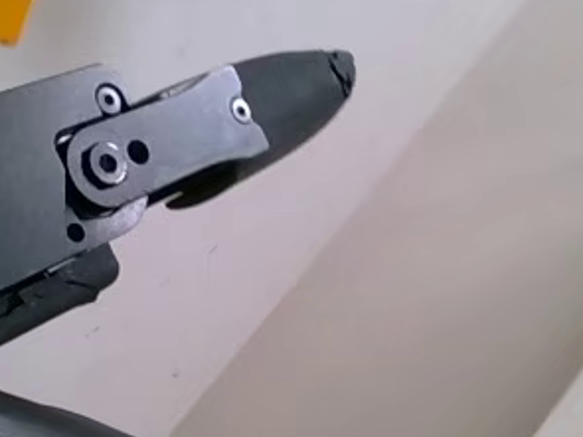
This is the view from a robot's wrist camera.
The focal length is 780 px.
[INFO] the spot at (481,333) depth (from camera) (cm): 92.9
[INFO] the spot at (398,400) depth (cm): 91.0
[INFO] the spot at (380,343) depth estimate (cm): 93.4
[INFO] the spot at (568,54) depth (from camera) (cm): 103.1
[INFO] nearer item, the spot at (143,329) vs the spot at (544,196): spot at (143,329)
